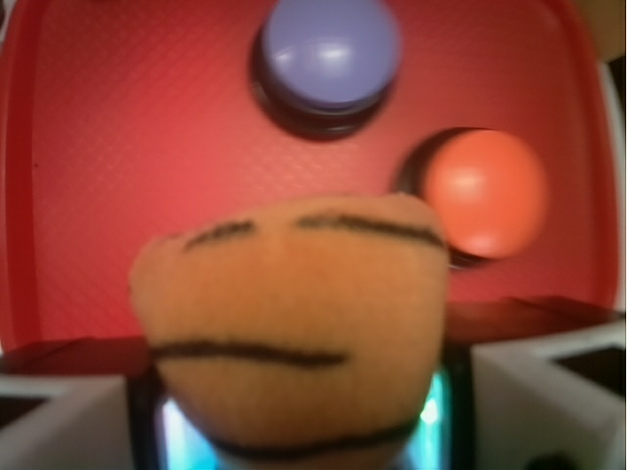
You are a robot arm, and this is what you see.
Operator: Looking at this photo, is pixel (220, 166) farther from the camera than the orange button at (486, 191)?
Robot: Yes
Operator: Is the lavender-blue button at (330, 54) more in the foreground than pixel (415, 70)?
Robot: Yes
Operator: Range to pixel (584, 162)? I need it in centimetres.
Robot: 21.3 centimetres
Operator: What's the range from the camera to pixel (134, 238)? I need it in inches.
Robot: 7.3 inches
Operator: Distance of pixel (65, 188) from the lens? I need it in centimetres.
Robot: 18.4 centimetres
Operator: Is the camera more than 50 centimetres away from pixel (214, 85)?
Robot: No
